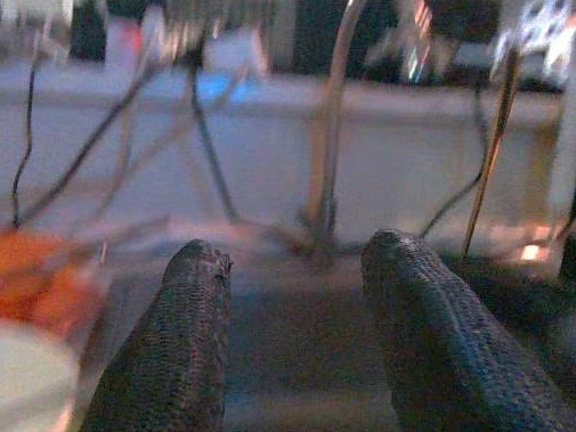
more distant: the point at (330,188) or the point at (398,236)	The point at (330,188)
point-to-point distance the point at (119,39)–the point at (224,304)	0.583 m
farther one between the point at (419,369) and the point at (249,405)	The point at (249,405)
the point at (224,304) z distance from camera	0.081 m
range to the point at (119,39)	0.573 m
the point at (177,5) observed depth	0.590 m
